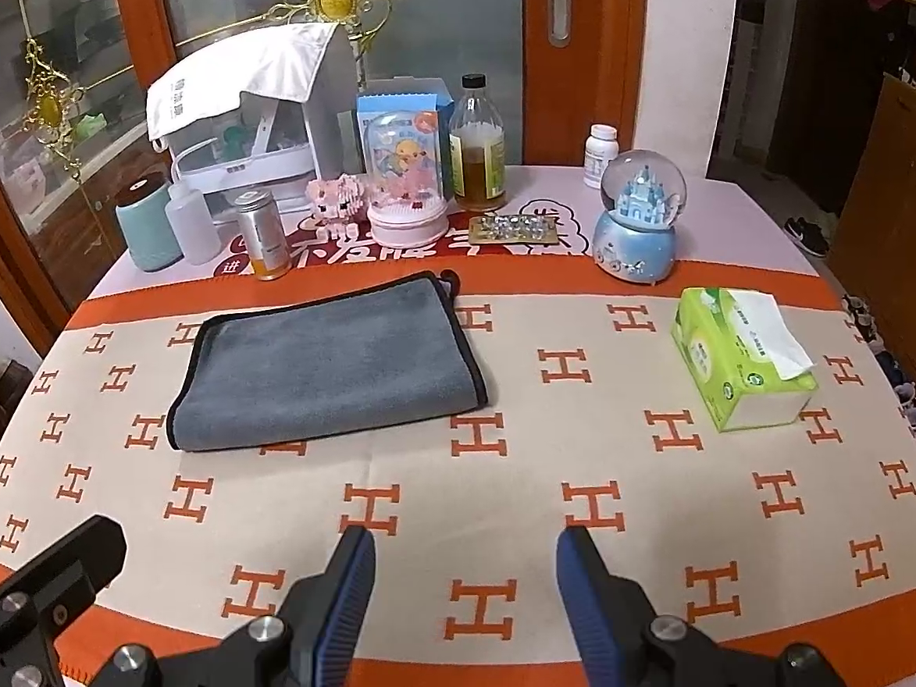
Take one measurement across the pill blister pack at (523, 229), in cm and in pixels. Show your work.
Actual size: about 11.8 cm
Edges: (468, 229), (557, 229)
Size in the image = 557 - 468 = 89 px
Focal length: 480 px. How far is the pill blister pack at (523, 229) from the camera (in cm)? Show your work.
Distance = focal length * actual size / size in the image = 480 * 11.8 / 89 = 63.6 cm
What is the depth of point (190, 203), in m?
0.549
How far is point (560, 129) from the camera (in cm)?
71.7
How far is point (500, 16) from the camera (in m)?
0.575
